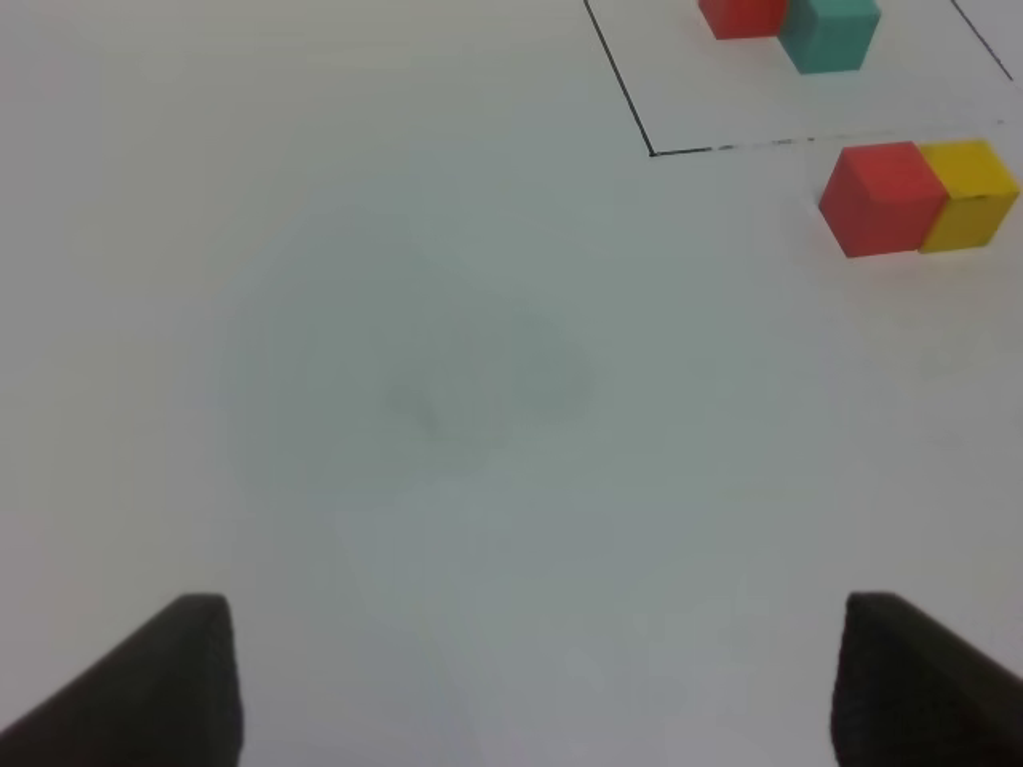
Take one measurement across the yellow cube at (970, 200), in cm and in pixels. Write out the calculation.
Real span ≈ 5.3 cm
Edges: (970, 141), (970, 246)
Apparent span = 246 - 141 = 105 px
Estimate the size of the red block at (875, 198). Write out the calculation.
Real span ≈ 6.2 cm
Edges: (820, 205), (947, 191)
Apparent span = √((947 - 820)² + (205 - 191)²) = 128 px
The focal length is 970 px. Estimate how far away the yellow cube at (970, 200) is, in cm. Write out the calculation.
Distance = focal length · real span / apparent span = 970 · 5.3 / 105 = 49.0 cm
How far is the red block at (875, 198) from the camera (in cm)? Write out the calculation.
Distance = focal length · real span / apparent span = 970 · 6.2 / 128 = 47.0 cm
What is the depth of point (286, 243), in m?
0.49
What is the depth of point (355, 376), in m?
0.44
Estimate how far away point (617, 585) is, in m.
0.38
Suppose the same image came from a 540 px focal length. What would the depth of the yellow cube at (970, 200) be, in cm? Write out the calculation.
Distance = focal length · real span / apparent span = 540 · 5.3 / 105 = 27.3 cm
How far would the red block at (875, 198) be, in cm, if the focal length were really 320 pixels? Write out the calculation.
Distance = focal length · real span / apparent span = 320 · 6.2 / 128 = 15.5 cm
